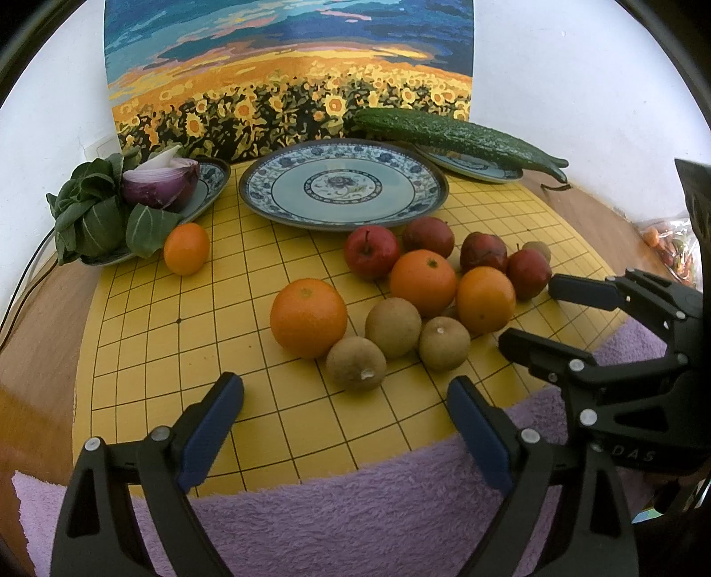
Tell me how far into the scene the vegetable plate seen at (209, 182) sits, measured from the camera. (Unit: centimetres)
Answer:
23.1 centimetres
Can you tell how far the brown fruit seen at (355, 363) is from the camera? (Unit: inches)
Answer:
4.1 inches
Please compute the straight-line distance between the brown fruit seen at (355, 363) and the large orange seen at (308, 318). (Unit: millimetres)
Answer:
26 millimetres
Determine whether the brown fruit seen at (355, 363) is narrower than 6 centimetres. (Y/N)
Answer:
Y
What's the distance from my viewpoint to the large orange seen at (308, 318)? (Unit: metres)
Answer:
0.108 metres
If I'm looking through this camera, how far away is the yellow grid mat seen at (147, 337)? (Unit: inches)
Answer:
5.2 inches
